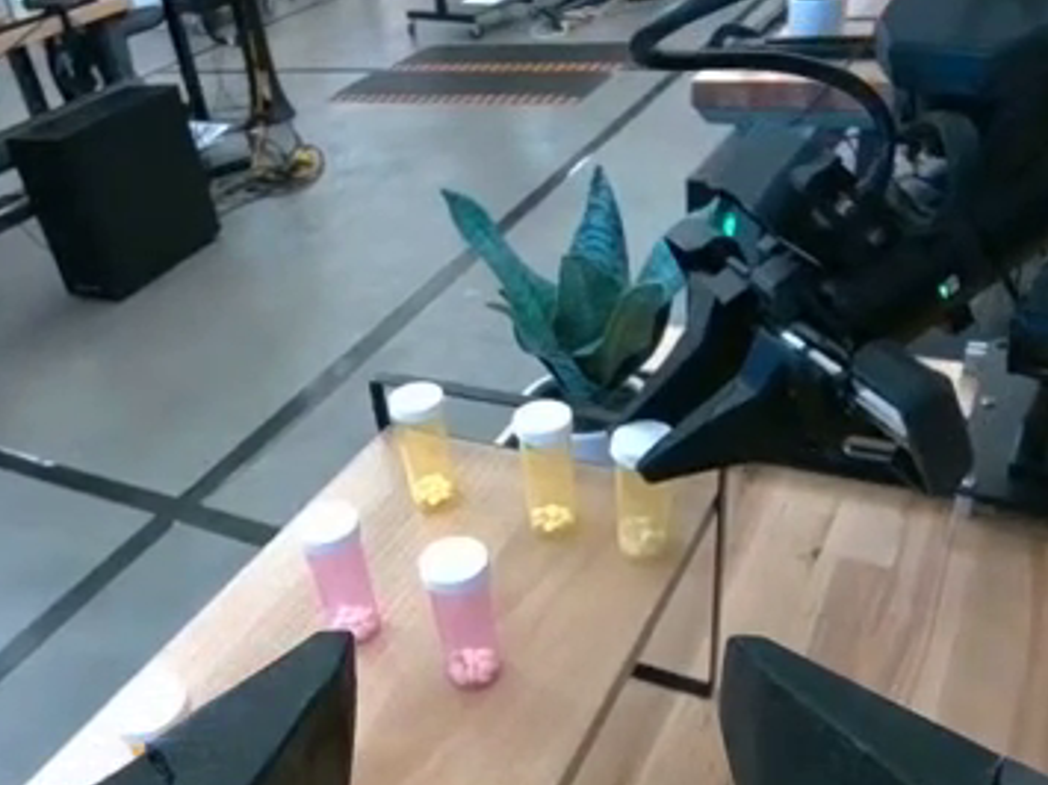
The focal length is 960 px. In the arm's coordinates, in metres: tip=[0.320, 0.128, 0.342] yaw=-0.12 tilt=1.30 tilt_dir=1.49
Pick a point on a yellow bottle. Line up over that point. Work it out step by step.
Yellow bottle: at (544, 420)
Where the gripper would land: below the image
Offset right in the image ≈ 0.002 m
Offset up in the image ≈ 0.306 m
Image right, in the arm's axes = (cos(yaw), sin(yaw)) = (cos(-0.12), sin(-0.12)) = (0.993, -0.120)
Image up, in the arm's axes = (-sin(yaw), cos(yaw)) = (0.120, 0.993)
Move = offset right · image right + offset up · image up = 0.002 · (0.993, -0.120) + 0.306 · (0.120, 0.993) = (0.039, 0.304) m
New position = tip + move = (0.320, 0.128) + (0.039, 0.304) = (0.359, 0.432) m
Distance to move = √(0.039² + 0.304²) = 0.306 m
Already lined up (within 0.02 m)? 0.306 ≥ 0.02, so no
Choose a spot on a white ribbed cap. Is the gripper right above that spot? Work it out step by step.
White ribbed cap: at (414, 402)
Where the gripper would land: below the image
Offset right in the image ≈ -0.058 m
Offset up in the image ≈ 0.333 m
Image right, in the arm's axes = (cos(yaw), sin(yaw)) = (cos(-0.12), sin(-0.12)) = (0.993, -0.120)
Image up, in the arm's axes = (-sin(yaw), cos(yaw)) = (0.120, 0.993)
Move = offset right · image right + offset up · image up = -0.058 · (0.993, -0.120) + 0.333 · (0.120, 0.993) = (-0.018, 0.338) m
New position = tip + move = (0.320, 0.128) + (-0.018, 0.338) = (0.302, 0.466) m
Distance to move = √((-0.018)² + 0.338²) = 0.338 m
Lined up (within 0.02 m)? 0.338 ≥ 0.02, so no
